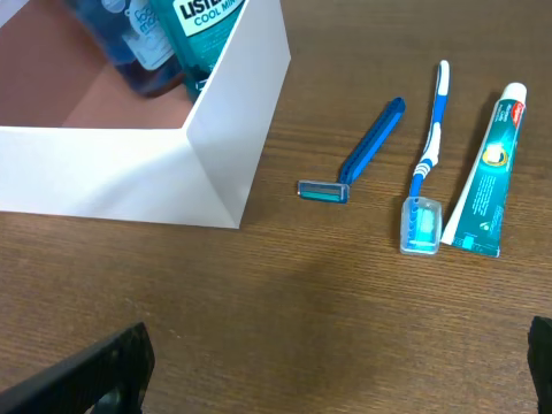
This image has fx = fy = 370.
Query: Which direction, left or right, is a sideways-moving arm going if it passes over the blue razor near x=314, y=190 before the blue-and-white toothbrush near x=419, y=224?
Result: Right.
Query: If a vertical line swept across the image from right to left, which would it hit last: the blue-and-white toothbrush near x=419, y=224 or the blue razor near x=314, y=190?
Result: The blue razor.
